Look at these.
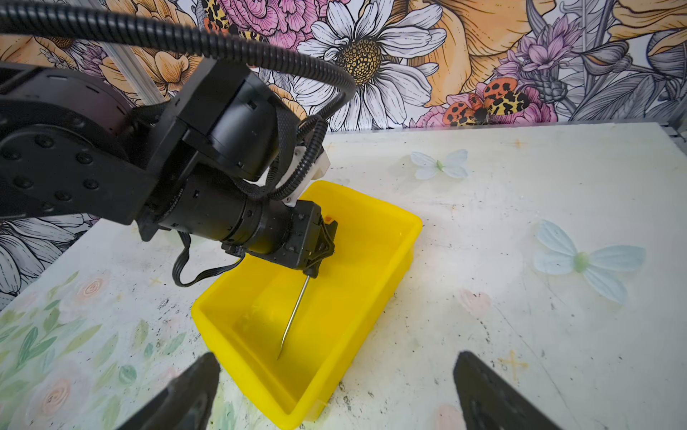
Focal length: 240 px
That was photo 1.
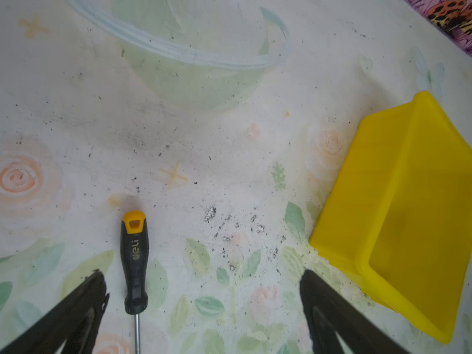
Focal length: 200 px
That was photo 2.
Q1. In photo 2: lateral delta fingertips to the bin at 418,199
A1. 37.0 centimeters right

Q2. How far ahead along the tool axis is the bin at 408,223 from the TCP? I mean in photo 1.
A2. 19.5 centimeters

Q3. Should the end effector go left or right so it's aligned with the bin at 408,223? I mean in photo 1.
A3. right

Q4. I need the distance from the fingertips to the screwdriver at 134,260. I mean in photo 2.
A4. 11.3 centimeters

